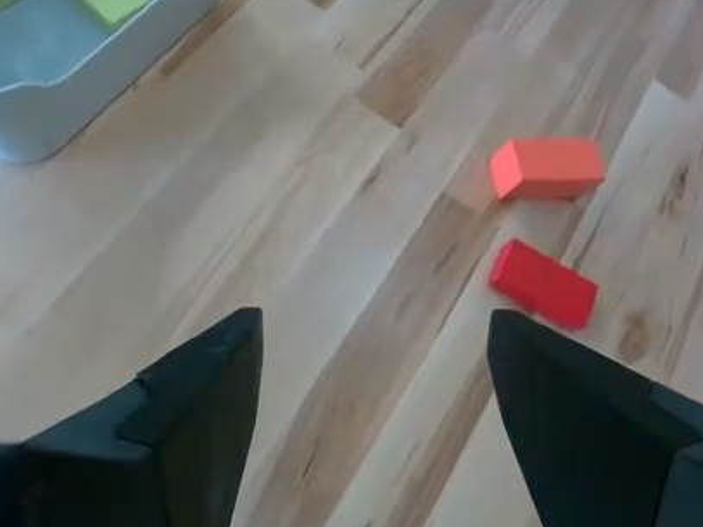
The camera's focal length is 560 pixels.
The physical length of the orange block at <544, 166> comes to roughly 69 mm.
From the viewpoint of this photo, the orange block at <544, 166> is 341 mm away.
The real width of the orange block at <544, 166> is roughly 37 mm.
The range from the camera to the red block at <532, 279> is 331 mm.
